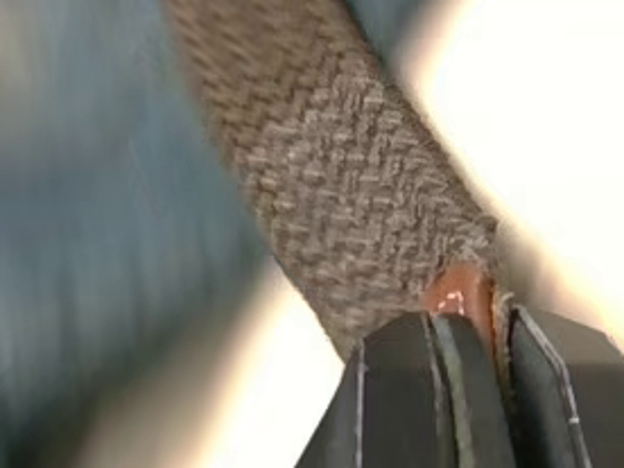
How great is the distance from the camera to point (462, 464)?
6.4 centimetres

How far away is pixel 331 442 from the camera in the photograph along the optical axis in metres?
0.067

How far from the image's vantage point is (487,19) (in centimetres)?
13.7

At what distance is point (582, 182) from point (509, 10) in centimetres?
3.4

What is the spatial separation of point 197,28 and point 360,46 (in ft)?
0.109

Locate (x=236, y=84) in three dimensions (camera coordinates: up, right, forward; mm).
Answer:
(24, -12, 148)

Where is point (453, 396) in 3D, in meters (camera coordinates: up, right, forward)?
(-0.013, 0.012, 0.071)

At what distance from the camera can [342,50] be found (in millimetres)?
140

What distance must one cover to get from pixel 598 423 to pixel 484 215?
5.7cm

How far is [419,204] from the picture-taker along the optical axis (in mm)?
122

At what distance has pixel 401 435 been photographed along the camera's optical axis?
0.064 meters

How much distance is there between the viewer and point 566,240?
11.3 cm

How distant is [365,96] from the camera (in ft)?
0.442

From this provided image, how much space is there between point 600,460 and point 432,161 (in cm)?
6.9

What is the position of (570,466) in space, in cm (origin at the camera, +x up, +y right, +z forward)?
(-1.7, 1.9, 6.2)

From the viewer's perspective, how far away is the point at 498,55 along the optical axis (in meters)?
0.133
